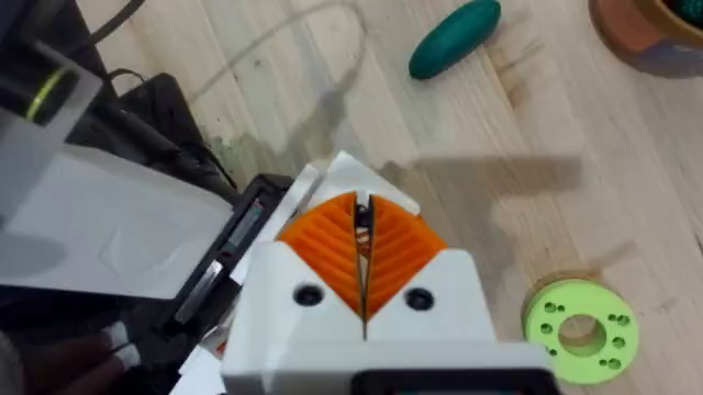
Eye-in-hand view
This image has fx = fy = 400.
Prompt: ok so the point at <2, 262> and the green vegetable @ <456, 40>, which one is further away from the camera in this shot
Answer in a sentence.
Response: My answer is the green vegetable @ <456, 40>.

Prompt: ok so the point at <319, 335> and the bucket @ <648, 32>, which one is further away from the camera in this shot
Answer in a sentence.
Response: My answer is the bucket @ <648, 32>.

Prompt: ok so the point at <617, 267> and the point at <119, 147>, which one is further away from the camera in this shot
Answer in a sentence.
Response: My answer is the point at <617, 267>.

